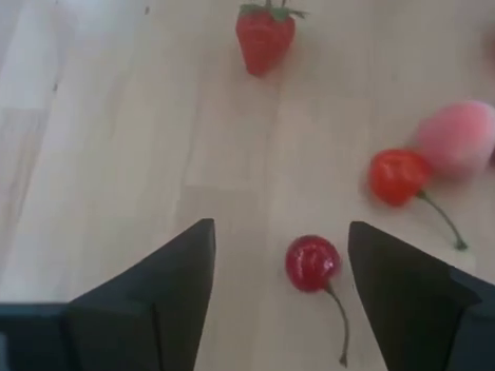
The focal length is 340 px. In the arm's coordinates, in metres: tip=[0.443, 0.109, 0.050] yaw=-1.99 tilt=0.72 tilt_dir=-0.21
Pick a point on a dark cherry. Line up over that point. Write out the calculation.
Dark cherry: pixel (312, 260)
Going straight down, the gripper lands at: (293, 258)
Gap right in the image ≈ 0.008 m
Gap up in the image ≈ -0.001 m
Image right, in the arm's axes = (cos(yaw), sin(yaw)) = (cos(-1.99), sin(-1.99)) = (-0.407, -0.913)
Image up, in the arm's axes = (-sin(yaw), cos(yaw)) = (0.913, -0.407)
Move = gap right × image right + gap up × image up = 0.008 × (-0.407, -0.913) + (-0.001) × (0.913, -0.407) = (-0.004, -0.007) m
New position = tip + move = (0.443, 0.109) + (-0.004, -0.007) = (0.439, 0.102) m
Distance to move = √((-0.004)² + (-0.007)²) = 0.008 m
Lined up already (within 0.02 m)? 0.008 < 0.02, so yes
